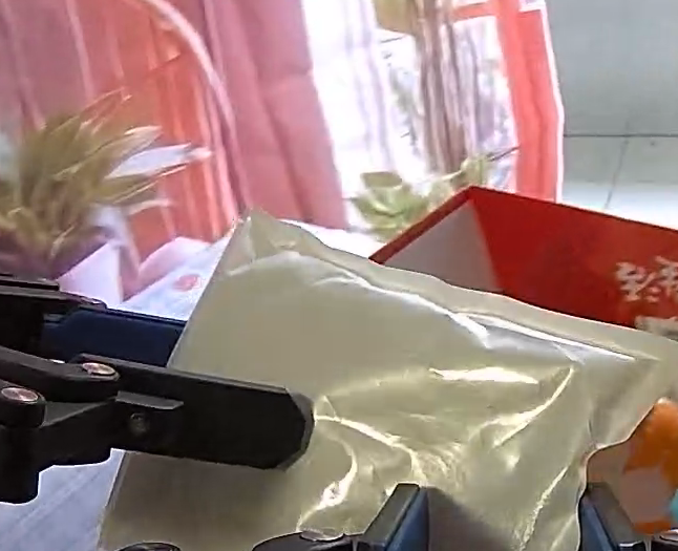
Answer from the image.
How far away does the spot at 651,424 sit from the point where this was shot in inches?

9.8

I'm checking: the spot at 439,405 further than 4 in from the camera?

Yep

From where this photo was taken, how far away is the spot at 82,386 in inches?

5.8

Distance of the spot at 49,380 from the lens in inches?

5.7

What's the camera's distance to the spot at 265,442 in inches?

6.3

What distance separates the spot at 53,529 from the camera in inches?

17.7

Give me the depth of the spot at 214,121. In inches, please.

28.0

